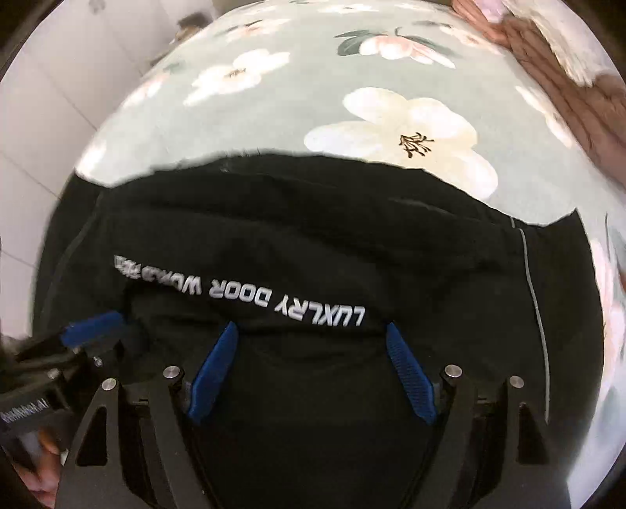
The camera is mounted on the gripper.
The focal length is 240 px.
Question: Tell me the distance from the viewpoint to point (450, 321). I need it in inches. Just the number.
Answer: 5.0

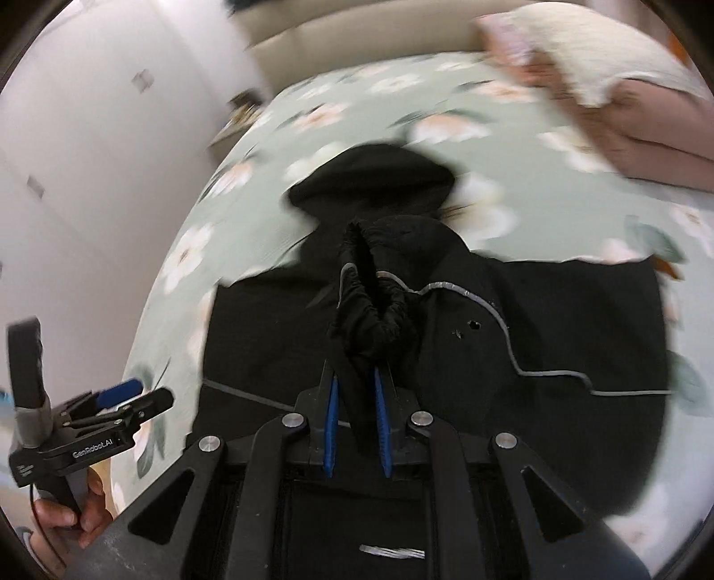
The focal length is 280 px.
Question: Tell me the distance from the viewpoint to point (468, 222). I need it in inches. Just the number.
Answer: 15.3

